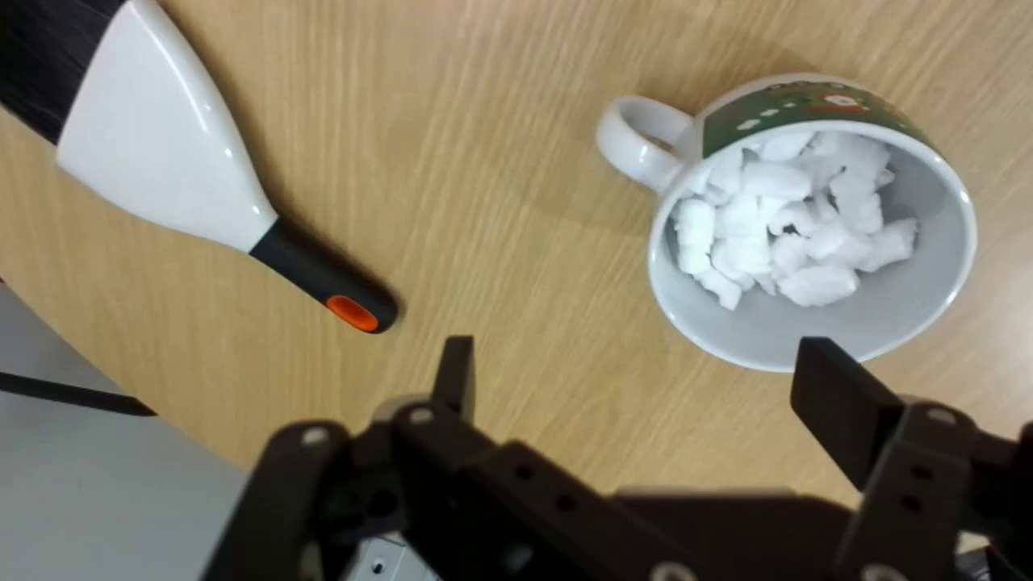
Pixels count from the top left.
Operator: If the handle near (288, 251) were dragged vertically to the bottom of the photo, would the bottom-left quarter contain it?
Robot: Yes.
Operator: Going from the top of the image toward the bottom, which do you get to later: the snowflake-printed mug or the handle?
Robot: The handle.
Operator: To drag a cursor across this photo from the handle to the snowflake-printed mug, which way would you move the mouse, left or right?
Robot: Right.
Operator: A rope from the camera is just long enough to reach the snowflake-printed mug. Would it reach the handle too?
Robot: No.
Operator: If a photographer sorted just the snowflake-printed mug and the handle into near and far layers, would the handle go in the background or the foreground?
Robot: The background.
